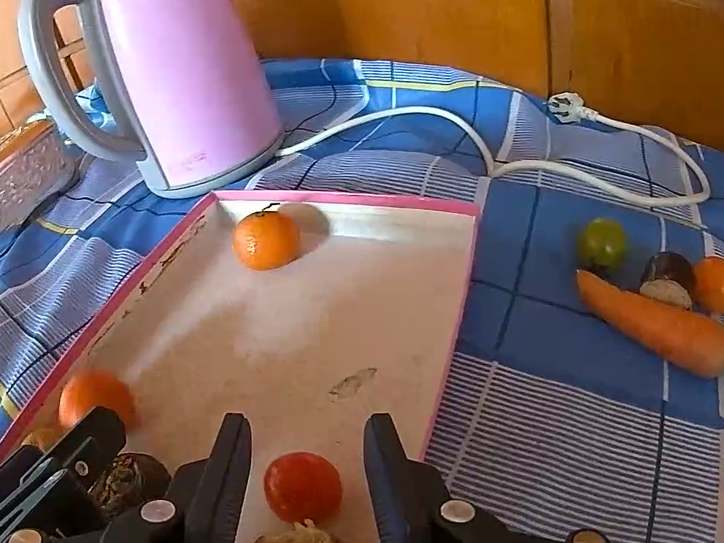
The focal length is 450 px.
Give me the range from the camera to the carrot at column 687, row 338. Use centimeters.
16.3cm or so.
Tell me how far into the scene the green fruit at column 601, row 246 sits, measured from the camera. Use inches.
About 8.6in.
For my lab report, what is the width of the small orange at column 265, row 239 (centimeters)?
That'd be about 4.1cm.
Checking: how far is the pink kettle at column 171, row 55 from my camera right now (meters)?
It's 0.299m away.
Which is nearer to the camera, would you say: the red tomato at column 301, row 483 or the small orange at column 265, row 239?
It looks like the red tomato is nearer.
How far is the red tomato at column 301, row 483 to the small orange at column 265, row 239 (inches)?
Straight line: 6.1in.
